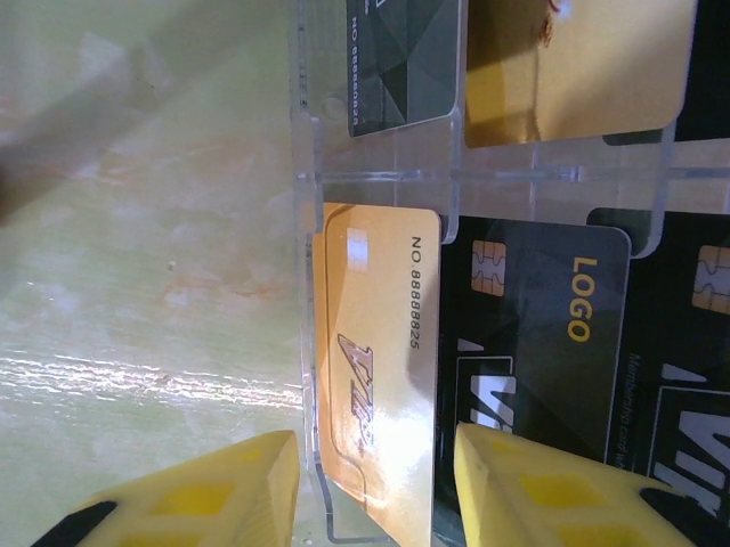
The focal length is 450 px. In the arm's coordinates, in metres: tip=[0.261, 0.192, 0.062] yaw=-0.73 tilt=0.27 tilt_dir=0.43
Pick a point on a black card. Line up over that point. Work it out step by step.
Black card: at (402, 40)
Where the gripper would land: (357, 356)
Error right in the image ≈ 0.010 m
Error up in the image ≈ 0.084 m
Image right, in the arm's axes = (cos(yaw), sin(yaw)) = (cos(-0.73), sin(-0.73)) = (0.745, -0.667)
Image up, in the arm's axes = (-sin(yaw), cos(yaw)) = (0.667, 0.745)
Move = error right · image right + error up · image up = 0.010 · (0.745, -0.667) + 0.084 · (0.667, 0.745) = (0.063, 0.056) m
Goal = tip + move = (0.261, 0.192) + (0.063, 0.056) = (0.324, 0.248) m
Length of the move = √(0.063² + 0.056²) = 0.084 m
Lined up before moving (within 0.02 m)? 0.084 ≥ 0.02, so no
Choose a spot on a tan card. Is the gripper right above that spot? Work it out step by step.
Tan card: at (561, 68)
Where the gripper would land: (357, 356)
Error right in the image ≈ 0.033 m
Error up in the image ≈ 0.073 m
Image right, in the arm's axes = (cos(yaw), sin(yaw)) = (cos(-0.73), sin(-0.73)) = (0.745, -0.667)
Image up, in the arm's axes = (-sin(yaw), cos(yaw)) = (0.667, 0.745)
Move = error right · image right + error up · image up = 0.033 · (0.745, -0.667) + 0.073 · (0.667, 0.745) = (0.073, 0.032) m
Goal = tip + move = (0.261, 0.192) + (0.073, 0.032) = (0.334, 0.224) m
Length of the move = √(0.073² + 0.032²) = 0.080 m
Lined up (within 0.02 m)? 0.080 ≥ 0.02, so no
